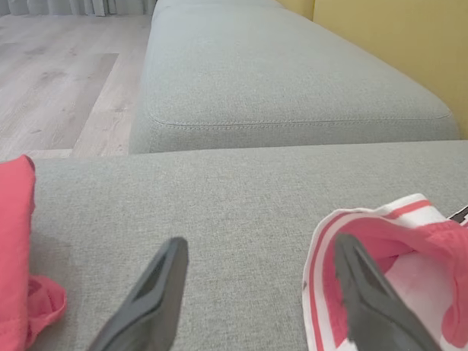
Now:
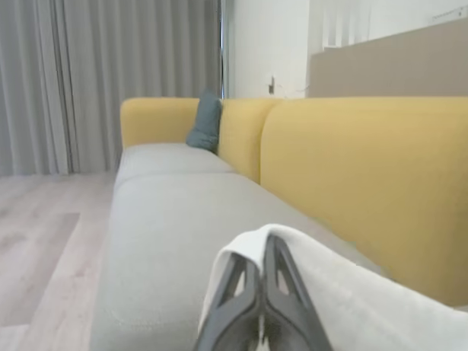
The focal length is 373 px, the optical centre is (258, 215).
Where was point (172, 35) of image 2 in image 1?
out of view
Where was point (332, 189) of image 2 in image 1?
[400, 18]
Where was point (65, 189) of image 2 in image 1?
[102, 31]
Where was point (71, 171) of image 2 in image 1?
[108, 13]
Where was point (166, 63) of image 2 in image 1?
out of view
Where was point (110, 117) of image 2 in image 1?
out of view
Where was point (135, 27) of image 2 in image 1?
out of view
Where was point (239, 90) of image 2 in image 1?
out of view
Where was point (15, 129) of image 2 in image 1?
out of view
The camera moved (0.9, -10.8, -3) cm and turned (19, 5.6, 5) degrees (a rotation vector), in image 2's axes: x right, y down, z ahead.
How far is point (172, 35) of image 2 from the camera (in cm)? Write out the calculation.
Match in image 1: out of view, so can't triangulate
Depth ≈ 344.4 cm
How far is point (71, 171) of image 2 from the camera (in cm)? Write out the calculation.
Match in image 1: (108, 13)
Lens distortion: small
With the camera's turn undone = (108, 13) rotated by (-19, -5.6, -5) degrees = (72, 162)
Disparity in y = 162 − 171 = -9 px, too small to triangulate
Depth ≈ 346.6 cm
